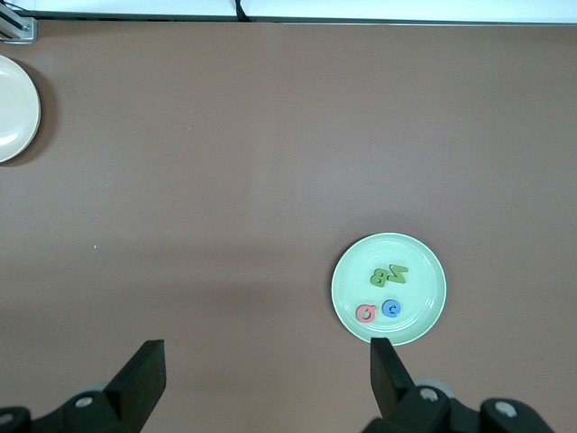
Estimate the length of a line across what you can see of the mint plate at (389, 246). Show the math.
True span ≈ 20.4 cm
Opposite edges: (331, 281), (446, 295)
Span in pixels = √((446 − 331)² + (295 − 281)²) = 116 px
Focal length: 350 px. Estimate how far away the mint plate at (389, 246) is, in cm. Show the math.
Depth = focal length × true span / span in pixels = 350 × 20.4 / 116 = 61.6 cm
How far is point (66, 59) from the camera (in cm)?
63.6
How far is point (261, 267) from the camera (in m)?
0.634
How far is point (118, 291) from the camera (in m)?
0.644
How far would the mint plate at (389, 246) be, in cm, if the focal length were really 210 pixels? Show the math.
Depth = focal length × true span / span in pixels = 210 × 20.4 / 116 = 36.9 cm
